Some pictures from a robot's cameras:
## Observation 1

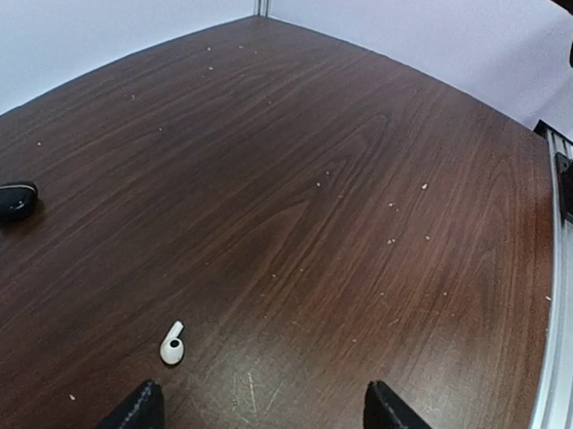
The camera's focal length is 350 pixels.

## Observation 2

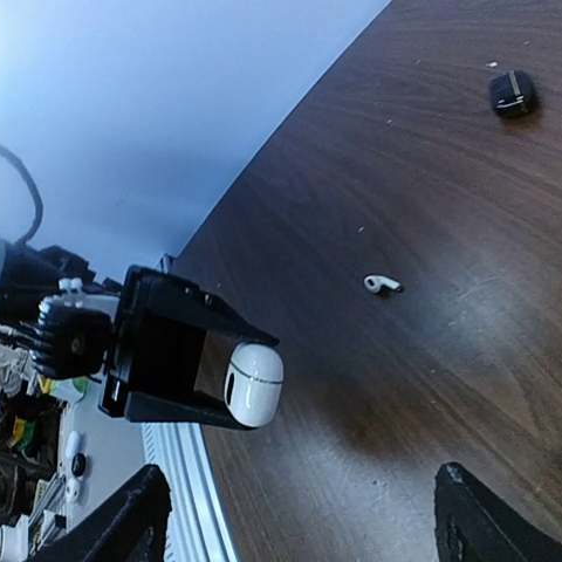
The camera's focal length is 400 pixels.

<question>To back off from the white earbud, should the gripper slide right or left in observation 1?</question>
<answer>right</answer>
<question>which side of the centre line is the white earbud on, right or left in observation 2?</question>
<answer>right</answer>
